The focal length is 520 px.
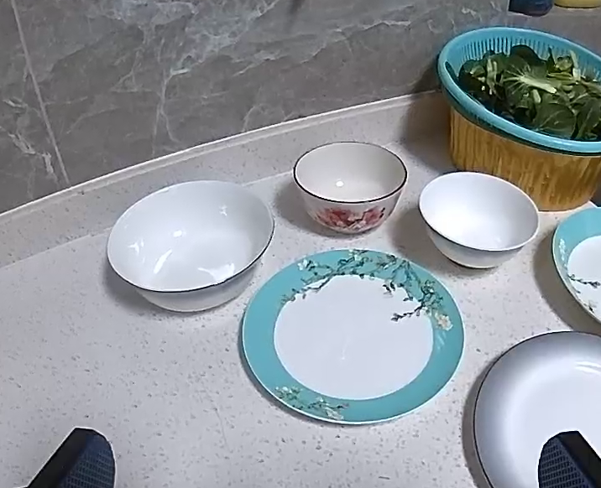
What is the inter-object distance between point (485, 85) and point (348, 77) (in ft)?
0.63

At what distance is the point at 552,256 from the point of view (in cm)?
60.3

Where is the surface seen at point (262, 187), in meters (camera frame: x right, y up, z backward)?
(-0.049, 0.072, -0.654)

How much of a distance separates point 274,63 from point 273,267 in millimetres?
238

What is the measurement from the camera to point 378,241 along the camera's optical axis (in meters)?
0.63

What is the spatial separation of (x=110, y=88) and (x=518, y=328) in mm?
503

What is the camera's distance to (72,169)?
526mm

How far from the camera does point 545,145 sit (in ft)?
1.88

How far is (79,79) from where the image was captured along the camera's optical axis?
47.1 centimetres

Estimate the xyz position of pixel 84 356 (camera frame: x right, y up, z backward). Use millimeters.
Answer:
(-238, -119, -521)

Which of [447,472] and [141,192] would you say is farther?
[141,192]

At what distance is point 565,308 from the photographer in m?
0.54

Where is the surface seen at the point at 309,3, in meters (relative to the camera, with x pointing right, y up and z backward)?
(0.007, 0.268, -0.532)

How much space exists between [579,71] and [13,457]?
2.859ft

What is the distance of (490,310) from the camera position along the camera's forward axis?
54.3 cm

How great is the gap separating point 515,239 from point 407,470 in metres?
0.32

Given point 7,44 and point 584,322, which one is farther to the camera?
point 584,322

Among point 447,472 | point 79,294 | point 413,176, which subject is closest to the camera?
point 447,472

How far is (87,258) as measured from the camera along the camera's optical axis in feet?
1.97

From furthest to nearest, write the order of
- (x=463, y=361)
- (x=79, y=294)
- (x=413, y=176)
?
1. (x=413, y=176)
2. (x=79, y=294)
3. (x=463, y=361)

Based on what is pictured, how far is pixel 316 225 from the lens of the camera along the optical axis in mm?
657

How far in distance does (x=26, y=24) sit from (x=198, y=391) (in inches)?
15.66

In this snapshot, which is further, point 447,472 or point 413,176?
point 413,176
